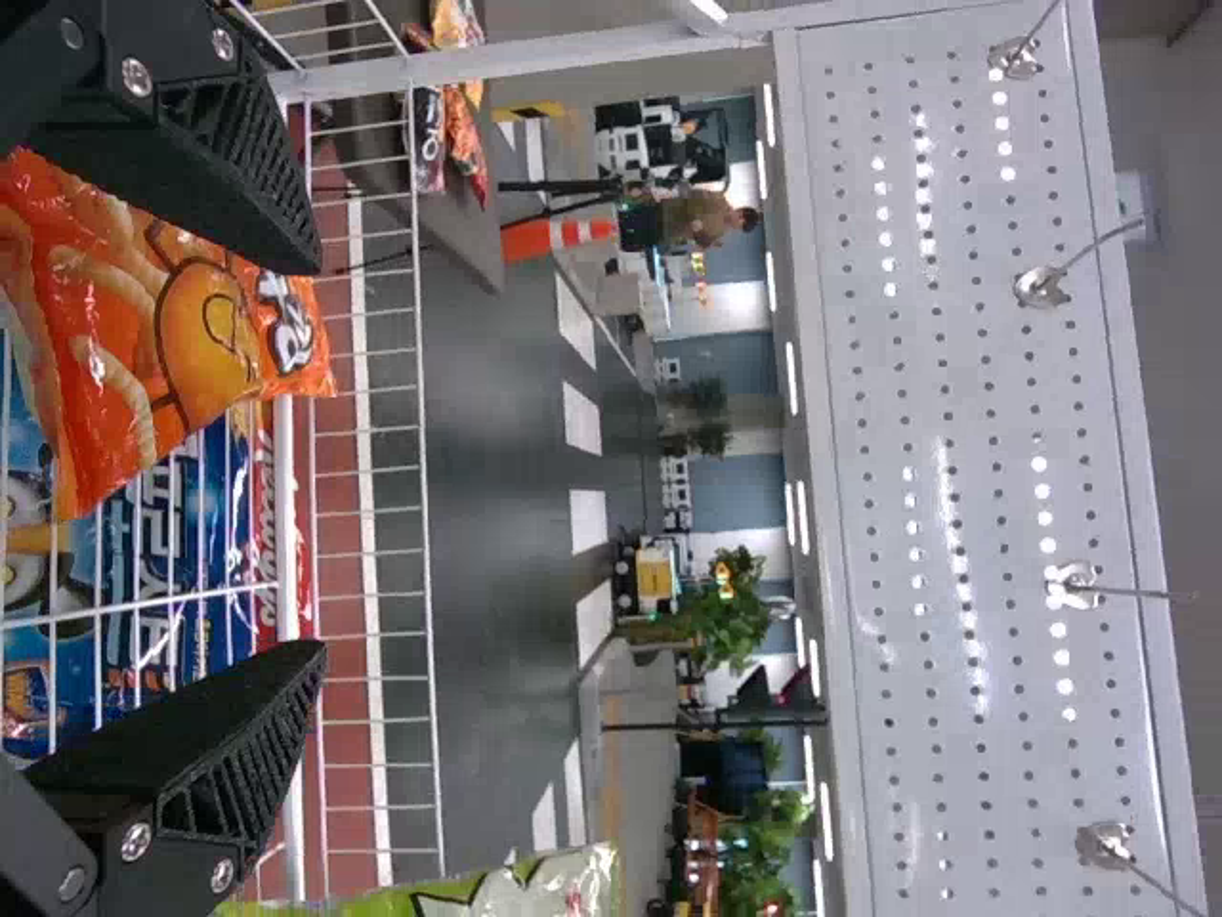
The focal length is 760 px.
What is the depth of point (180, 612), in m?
0.465
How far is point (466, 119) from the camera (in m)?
1.432
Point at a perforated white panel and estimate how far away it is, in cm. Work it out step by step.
Pixel: (974, 480)
Edge pixels: (814, 483), (1151, 451)
Size in the image = √((1151 - 814)² + (483 - 451)²) = 339 px
Real size ≈ 19.5 cm
Distance from the camera = focal length · real size / size in the image = 760 · 19.5 / 339 = 43.7 cm
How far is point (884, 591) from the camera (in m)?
0.448
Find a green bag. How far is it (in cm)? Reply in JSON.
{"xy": [556, 885], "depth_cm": 44.5}
